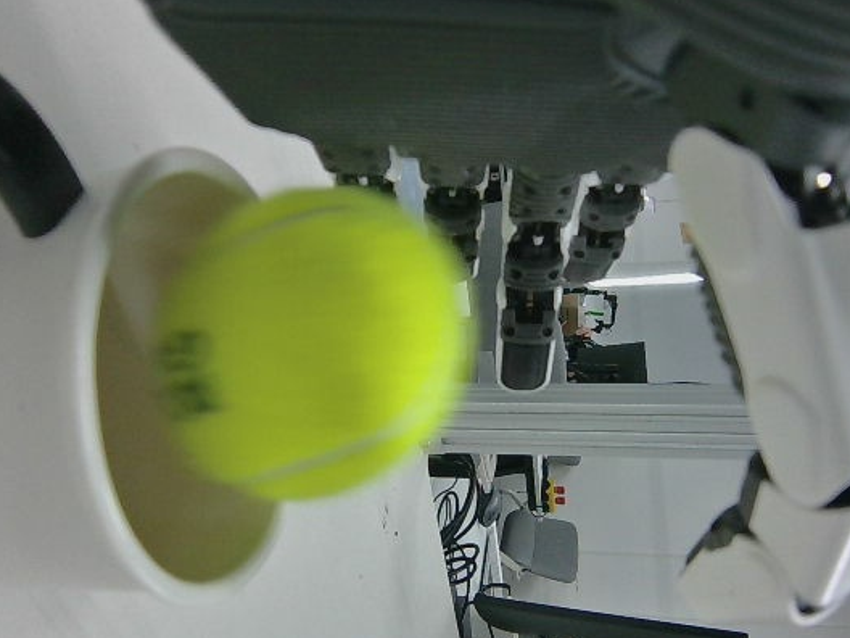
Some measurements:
how wide would u say the ball is
I need it in mm.
59 mm

How far away does the ball sit from the point where this was shot in mm?
134 mm

